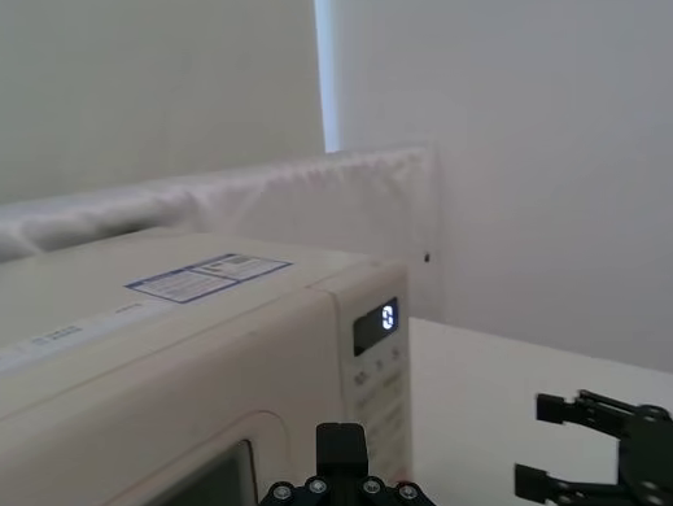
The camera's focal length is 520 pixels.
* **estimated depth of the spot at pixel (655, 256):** 78.6 centimetres
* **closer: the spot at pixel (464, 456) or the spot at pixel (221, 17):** the spot at pixel (464, 456)
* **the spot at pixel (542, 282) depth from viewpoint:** 89.2 centimetres
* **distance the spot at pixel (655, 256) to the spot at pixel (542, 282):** 17.0 centimetres
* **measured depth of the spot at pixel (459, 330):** 87.5 centimetres
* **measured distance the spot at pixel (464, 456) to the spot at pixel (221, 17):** 66.5 centimetres
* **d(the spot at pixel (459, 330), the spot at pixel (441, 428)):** 30.2 centimetres
